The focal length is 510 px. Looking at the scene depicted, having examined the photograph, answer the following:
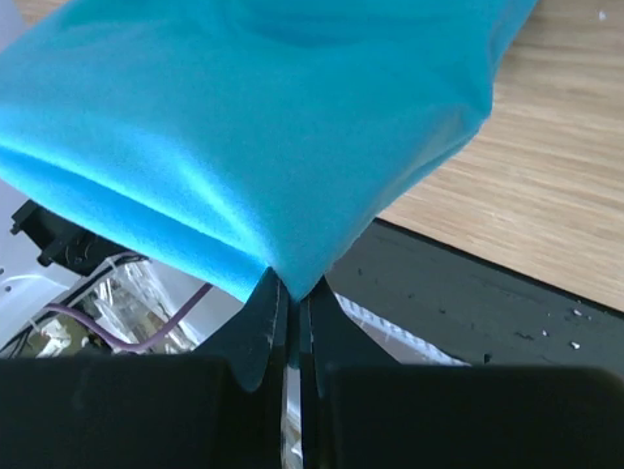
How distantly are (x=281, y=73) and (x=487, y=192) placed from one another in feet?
0.439

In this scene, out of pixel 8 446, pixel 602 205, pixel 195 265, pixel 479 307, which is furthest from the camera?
pixel 479 307

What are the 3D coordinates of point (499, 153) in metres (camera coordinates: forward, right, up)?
(0.248, 0.091, 0.040)

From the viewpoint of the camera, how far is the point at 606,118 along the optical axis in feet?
0.660

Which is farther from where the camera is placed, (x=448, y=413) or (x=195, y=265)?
(x=195, y=265)

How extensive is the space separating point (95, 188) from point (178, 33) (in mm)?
87

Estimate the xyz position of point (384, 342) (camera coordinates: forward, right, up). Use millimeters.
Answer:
(456, 64, -95)

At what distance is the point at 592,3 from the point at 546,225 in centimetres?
11.2

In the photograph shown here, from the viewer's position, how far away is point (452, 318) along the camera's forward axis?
14.10 inches

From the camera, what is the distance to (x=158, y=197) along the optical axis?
166 mm

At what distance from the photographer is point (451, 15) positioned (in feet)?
0.638

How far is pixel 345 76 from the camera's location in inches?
7.65

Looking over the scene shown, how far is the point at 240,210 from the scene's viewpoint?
0.143 m

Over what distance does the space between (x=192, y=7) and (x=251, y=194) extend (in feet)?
0.494

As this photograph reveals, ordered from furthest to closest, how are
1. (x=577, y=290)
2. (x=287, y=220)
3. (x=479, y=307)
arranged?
(x=479, y=307), (x=577, y=290), (x=287, y=220)

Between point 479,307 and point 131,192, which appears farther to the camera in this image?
point 479,307

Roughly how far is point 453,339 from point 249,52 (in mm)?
254

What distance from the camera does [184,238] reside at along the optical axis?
0.557ft

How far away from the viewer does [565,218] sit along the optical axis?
24.6 centimetres

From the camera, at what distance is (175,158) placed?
6.30 inches

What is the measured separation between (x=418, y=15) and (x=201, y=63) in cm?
9.0

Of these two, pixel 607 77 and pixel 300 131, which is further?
pixel 607 77

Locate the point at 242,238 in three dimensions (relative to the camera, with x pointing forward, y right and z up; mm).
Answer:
(146, -20, -1)
